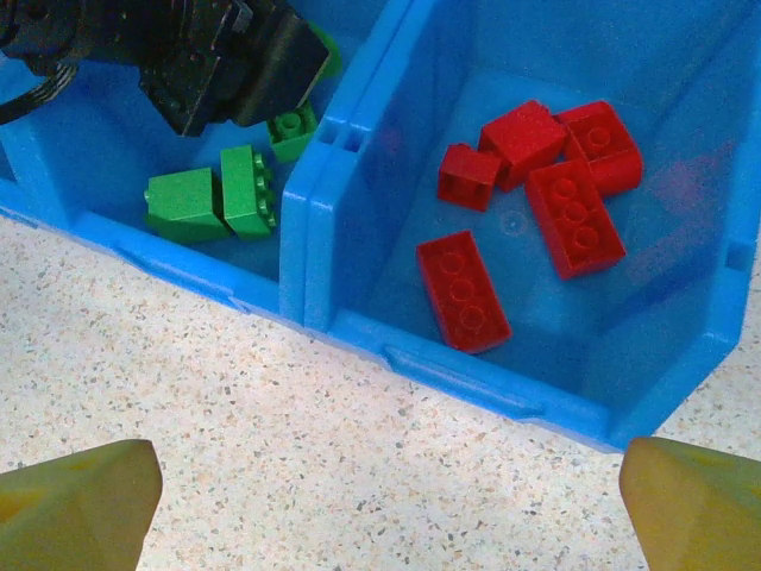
**If a plan requires the small red plastic brick near (473, 326) to be right of the gripper in the camera view, is that requirement met?**
yes

**If the green lego near (246, 177) drifted to the left in the image and the small red plastic brick near (473, 326) didn't move, would the two get closer horizontally?**
no

**To keep the green lego near (246, 177) in view, which half of the photo should you cover, the left or right?**
right

**Scanning the photo bottom row first and moving up, which gets encountered later, the green lego near (246, 177) or the small red plastic brick near (473, 326)?**
the green lego

